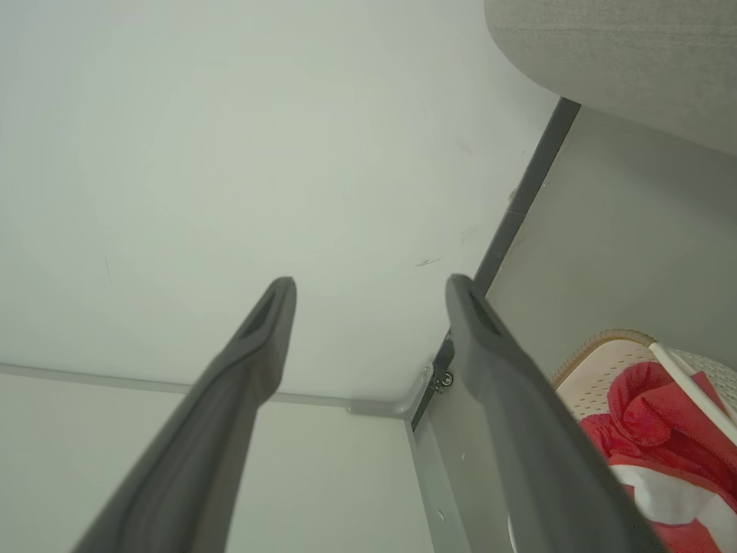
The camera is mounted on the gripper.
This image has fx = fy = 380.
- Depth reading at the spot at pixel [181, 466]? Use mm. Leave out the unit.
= 59
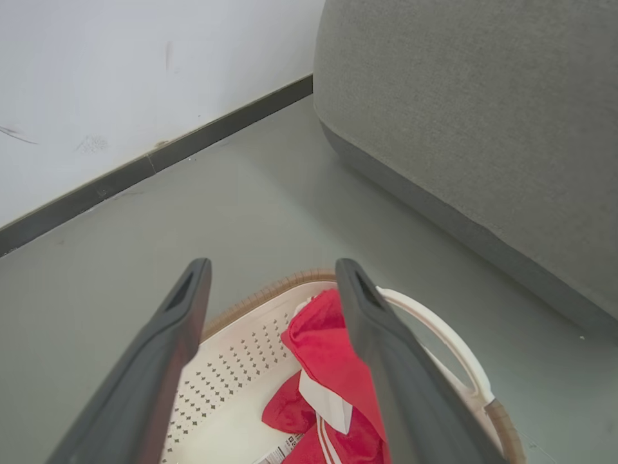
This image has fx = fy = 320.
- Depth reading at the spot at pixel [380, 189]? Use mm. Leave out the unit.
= 576
